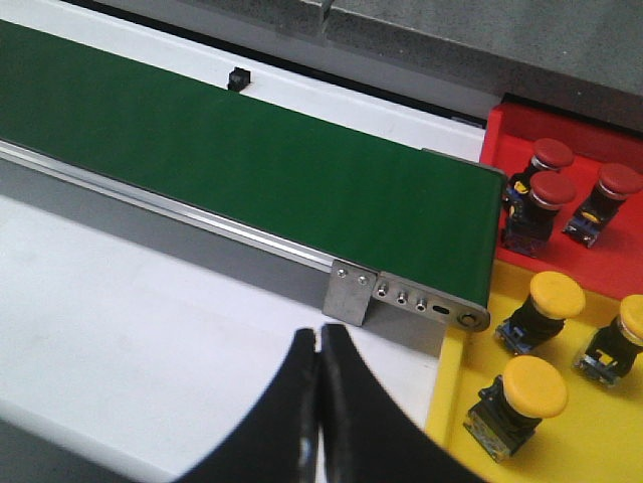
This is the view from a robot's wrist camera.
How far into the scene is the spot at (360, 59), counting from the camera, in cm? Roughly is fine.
The camera is 60 centimeters from the spot at (360, 59).

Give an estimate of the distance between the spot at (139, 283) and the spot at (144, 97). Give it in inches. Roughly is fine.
roughly 7 inches

